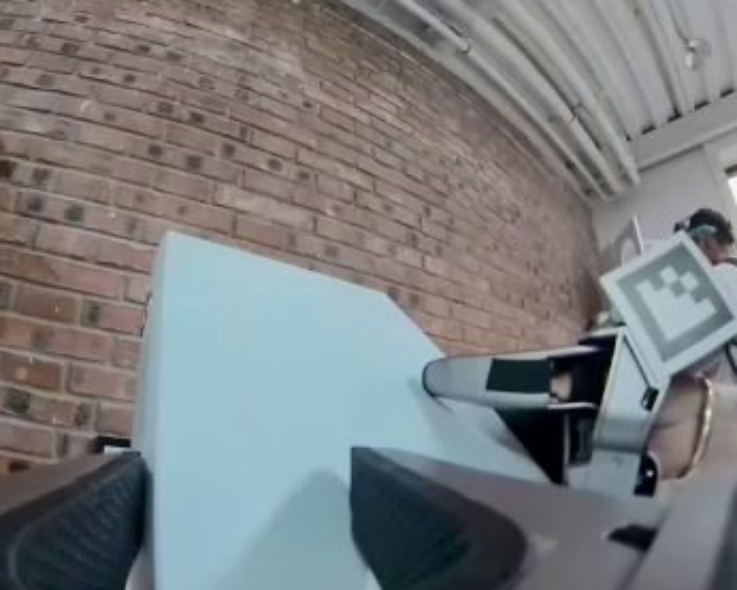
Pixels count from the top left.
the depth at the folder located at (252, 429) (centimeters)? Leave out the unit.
10.1
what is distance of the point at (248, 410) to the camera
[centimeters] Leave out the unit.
10.4
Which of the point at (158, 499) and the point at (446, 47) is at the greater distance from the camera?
point at (446, 47)
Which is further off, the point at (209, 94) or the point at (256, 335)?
point at (209, 94)
